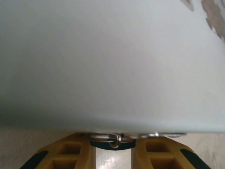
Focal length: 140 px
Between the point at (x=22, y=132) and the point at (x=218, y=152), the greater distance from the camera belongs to the point at (x=218, y=152).
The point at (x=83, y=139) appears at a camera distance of 7.2 cm.
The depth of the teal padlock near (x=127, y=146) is 7.3 cm.
